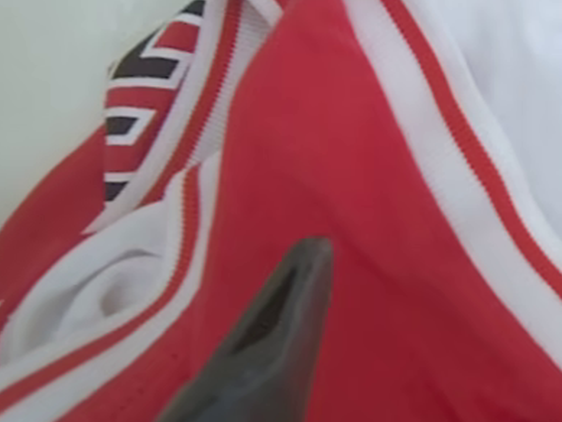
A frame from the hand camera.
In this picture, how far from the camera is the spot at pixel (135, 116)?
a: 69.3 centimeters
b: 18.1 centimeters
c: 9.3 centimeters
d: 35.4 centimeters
b
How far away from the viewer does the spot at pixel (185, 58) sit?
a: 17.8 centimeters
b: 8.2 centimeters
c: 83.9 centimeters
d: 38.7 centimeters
a
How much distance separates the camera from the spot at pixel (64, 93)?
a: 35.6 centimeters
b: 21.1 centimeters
b
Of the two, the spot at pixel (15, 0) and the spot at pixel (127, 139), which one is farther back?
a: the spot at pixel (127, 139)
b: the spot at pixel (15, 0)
b
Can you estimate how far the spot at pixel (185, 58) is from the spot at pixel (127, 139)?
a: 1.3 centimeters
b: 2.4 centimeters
b
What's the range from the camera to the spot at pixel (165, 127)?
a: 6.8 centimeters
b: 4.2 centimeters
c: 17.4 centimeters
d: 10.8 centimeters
c
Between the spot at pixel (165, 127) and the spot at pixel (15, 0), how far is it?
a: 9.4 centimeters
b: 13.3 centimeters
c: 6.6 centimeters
c
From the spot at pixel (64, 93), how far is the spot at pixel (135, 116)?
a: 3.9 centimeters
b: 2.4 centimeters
a
